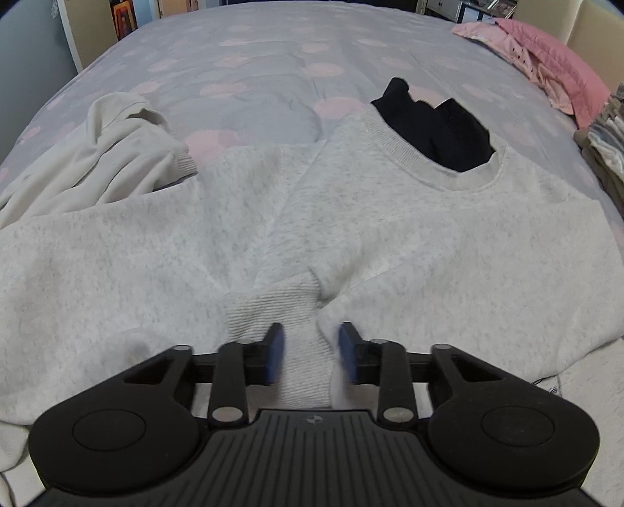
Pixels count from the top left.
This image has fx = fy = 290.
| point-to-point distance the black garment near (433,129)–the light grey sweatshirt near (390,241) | 16.0 cm |
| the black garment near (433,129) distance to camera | 27.3 cm |
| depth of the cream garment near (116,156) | 24.2 cm |
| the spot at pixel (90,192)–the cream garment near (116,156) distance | 4.9 cm |
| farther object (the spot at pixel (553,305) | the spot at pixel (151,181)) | The spot at pixel (151,181) |
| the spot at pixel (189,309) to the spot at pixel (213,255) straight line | 4.6 cm |
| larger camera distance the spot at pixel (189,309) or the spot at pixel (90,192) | The spot at pixel (90,192) |
